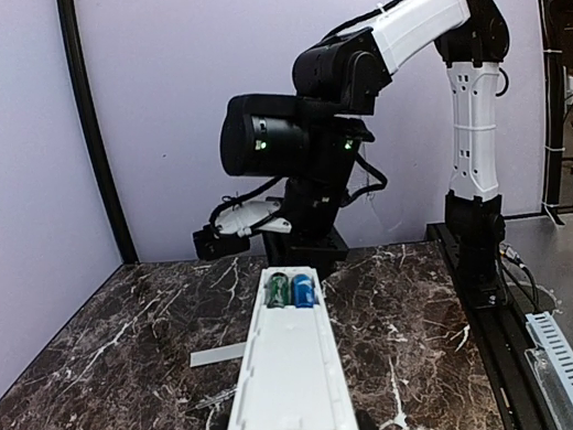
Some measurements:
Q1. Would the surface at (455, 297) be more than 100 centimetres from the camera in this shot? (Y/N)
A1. N

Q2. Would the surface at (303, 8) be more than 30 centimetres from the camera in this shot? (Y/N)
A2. Y

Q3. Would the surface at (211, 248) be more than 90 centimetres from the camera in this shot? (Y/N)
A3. N

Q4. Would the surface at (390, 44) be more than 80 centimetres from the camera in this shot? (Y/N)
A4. N

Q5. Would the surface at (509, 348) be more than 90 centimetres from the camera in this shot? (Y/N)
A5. N

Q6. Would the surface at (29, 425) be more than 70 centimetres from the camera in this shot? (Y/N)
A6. N

